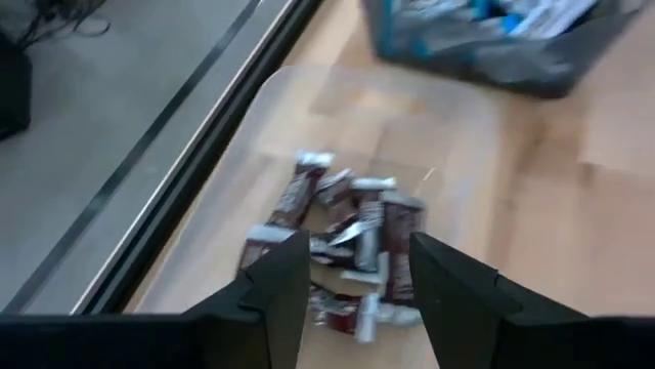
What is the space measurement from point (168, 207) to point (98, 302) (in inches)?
3.20

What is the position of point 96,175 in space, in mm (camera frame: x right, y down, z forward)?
(-1032, -52, 1451)

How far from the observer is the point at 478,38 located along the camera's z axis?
0.275 meters

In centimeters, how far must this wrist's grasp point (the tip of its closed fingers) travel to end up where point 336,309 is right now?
10.4

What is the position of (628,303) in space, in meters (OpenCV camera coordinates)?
(0.175, 0.068, 0.193)

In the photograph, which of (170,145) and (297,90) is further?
(170,145)

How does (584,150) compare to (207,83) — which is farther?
(207,83)

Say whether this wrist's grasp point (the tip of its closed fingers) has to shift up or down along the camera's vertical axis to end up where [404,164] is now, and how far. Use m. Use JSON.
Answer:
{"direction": "up", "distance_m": 0.037}

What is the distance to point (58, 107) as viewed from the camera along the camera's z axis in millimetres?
1699

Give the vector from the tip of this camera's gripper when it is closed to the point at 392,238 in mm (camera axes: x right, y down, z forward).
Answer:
(30, 14, 105)

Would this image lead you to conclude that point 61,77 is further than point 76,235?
Yes

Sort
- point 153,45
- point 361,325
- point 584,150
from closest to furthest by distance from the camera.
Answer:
point 361,325
point 584,150
point 153,45

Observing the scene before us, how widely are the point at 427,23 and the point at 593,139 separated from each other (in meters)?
0.160

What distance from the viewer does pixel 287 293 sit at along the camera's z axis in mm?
70

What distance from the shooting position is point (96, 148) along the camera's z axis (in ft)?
4.999

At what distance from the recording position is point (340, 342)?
0.209 metres

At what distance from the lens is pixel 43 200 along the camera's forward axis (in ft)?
4.713

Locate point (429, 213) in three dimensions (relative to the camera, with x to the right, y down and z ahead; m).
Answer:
(0.071, 0.019, 0.239)

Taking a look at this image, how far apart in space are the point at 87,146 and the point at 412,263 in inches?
73.45

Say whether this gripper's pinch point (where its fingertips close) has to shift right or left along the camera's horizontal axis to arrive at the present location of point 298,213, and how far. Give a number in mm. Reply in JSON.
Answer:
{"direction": "left", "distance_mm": 33}

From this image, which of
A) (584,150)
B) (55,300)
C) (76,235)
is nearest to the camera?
(584,150)

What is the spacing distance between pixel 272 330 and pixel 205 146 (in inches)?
9.81

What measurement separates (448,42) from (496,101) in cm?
6.5

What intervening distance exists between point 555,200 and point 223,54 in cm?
172.4

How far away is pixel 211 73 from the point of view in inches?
63.46

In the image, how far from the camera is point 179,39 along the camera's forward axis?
177.4cm

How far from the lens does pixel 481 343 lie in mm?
65
